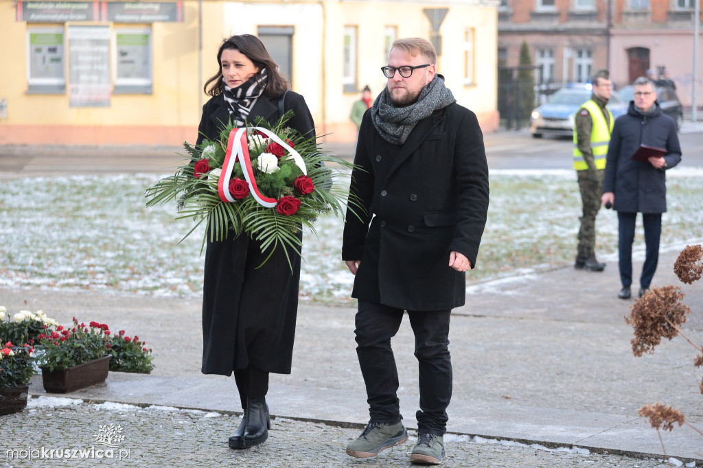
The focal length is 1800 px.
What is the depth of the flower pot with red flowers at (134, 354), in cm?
1059.6
